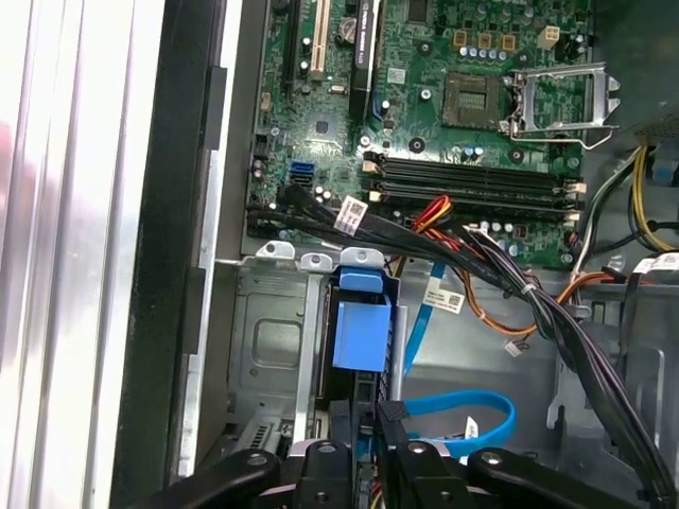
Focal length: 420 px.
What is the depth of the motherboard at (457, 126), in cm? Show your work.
True span ≈ 23.6 cm
Edge pixels: (257, 114), (581, 135)
Span in pixels = √((581 - 257)² + (135 - 114)²) = 325 px
Distance = focal length × true span / span in pixels = 420 × 23.6 / 325 = 30.5 cm
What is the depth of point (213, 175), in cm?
15.6
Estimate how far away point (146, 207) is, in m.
0.149
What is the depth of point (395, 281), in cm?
17.6
